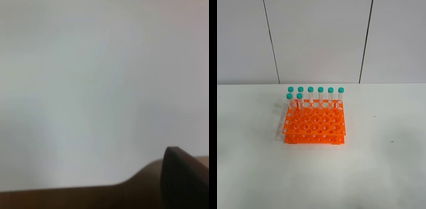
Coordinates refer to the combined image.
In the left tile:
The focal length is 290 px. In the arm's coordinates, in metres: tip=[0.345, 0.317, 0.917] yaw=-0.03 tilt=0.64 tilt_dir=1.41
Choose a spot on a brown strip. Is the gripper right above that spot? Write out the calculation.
Brown strip: at (71, 199)
Where the gripper would land: (54, 166)
Offset right in the picture ≈ 0.019 m
Offset up in the picture ≈ -0.034 m
Picture right, in the arm's axes = (cos(yaw), sin(yaw)) = (cos(-0.03), sin(-0.03)) = (1.000, -0.030)
Picture up, in the arm's axes = (-sin(yaw), cos(yaw)) = (0.030, 1.000)
Move = offset right × picture right + offset up × picture up = 0.019 × (1.000, -0.030) + (-0.034) × (0.030, 1.000) = (0.018, -0.035) m
Goal = tip + move = (0.345, 0.317) + (0.018, -0.035) = (0.363, 0.282) m
Distance to move = √(0.018² + (-0.035)²) = 0.039 m
Lined up (within 0.02 m)? 0.039 ≥ 0.02, so no
